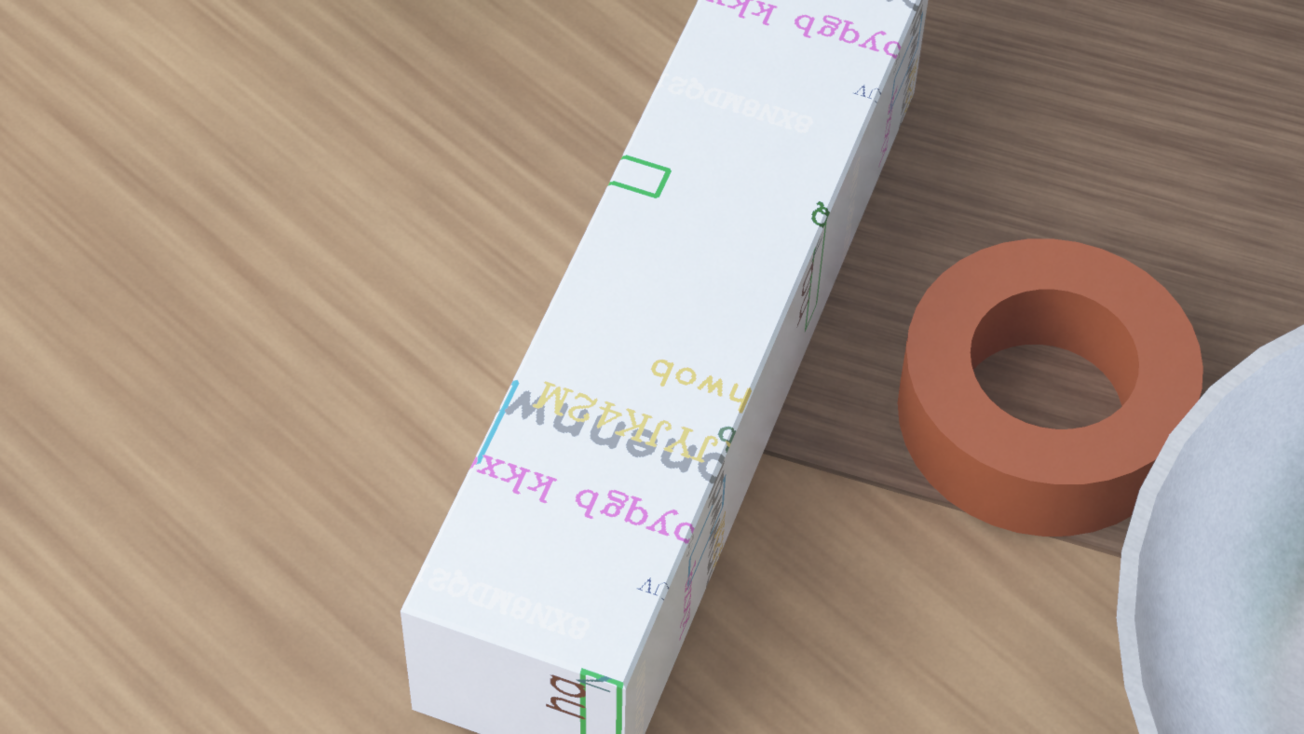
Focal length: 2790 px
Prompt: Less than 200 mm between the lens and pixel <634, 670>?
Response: no

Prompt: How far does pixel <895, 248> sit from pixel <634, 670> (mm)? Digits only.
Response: 132

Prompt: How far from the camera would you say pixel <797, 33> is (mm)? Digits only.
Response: 546

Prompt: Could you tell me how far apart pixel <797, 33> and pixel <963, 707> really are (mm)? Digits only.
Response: 136

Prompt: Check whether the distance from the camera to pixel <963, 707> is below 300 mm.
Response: no

